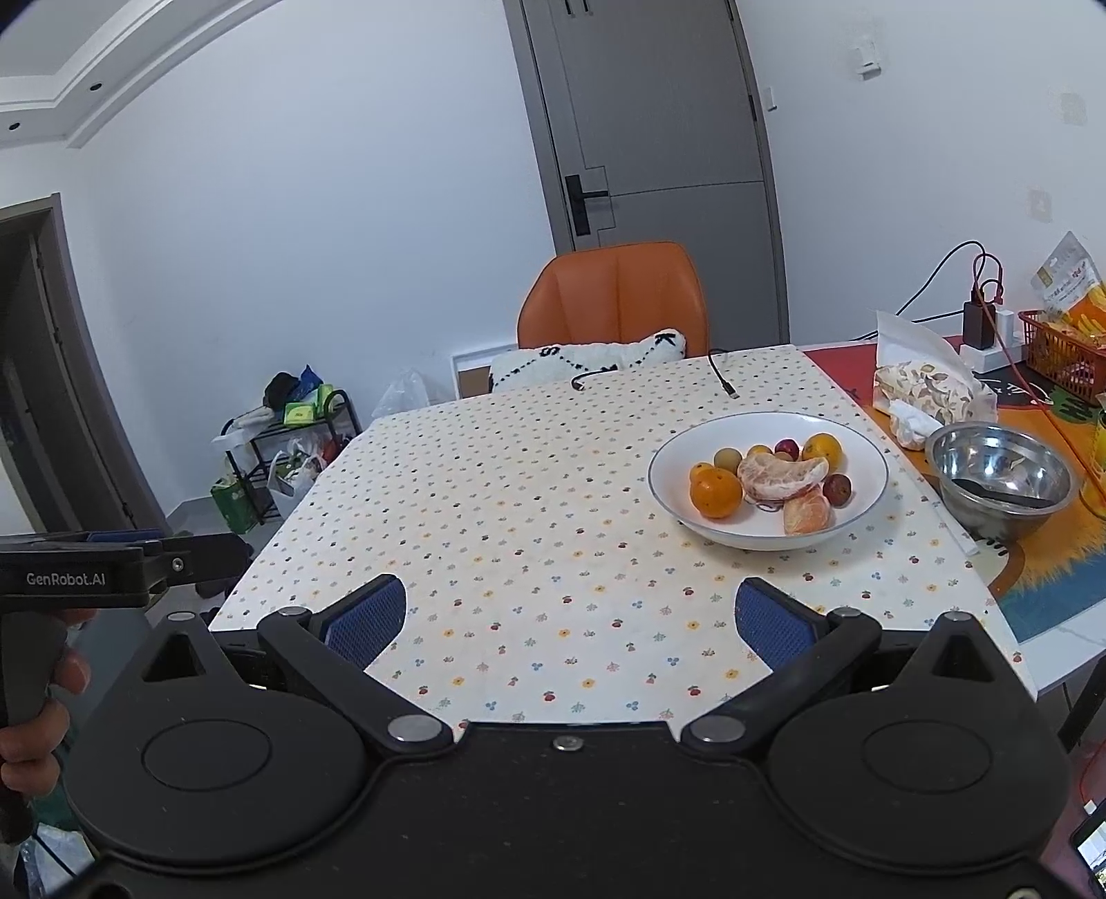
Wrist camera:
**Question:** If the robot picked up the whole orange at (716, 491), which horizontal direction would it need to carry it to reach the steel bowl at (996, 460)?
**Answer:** right

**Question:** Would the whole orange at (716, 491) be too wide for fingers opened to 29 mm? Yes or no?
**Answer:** Yes

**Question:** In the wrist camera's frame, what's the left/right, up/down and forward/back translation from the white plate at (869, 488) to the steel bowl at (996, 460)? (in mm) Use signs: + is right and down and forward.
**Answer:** [+139, -23, -25]

